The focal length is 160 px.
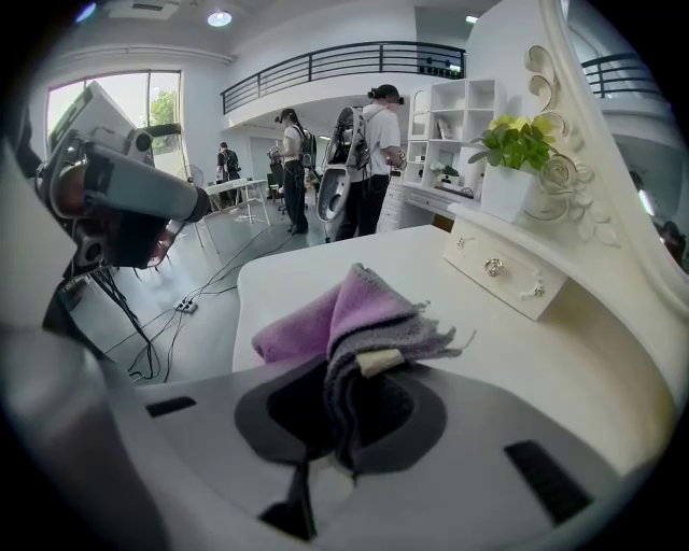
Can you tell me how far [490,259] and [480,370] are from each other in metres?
0.140

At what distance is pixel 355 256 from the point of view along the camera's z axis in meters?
0.251

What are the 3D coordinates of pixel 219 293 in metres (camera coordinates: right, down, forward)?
(-1.103, 0.189, 1.227)

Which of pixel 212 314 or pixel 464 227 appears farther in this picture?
pixel 212 314

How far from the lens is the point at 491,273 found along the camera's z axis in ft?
0.546

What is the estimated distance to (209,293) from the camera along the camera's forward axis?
121.6 centimetres

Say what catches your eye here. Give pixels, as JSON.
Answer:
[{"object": "cloth", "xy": [342, 315]}]

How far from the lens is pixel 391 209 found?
1699 mm

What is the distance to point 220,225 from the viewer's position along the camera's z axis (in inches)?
103.71

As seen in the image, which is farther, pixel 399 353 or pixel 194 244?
pixel 194 244

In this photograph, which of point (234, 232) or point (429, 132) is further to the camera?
point (234, 232)

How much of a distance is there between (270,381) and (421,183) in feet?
7.398

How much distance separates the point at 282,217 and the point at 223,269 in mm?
1686

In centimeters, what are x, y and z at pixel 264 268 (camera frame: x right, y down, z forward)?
(-11.5, -0.5, 22.1)

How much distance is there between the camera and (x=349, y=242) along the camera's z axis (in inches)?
11.53

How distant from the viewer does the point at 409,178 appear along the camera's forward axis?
1794mm

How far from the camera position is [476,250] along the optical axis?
186 mm

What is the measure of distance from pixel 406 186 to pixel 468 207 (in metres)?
1.522
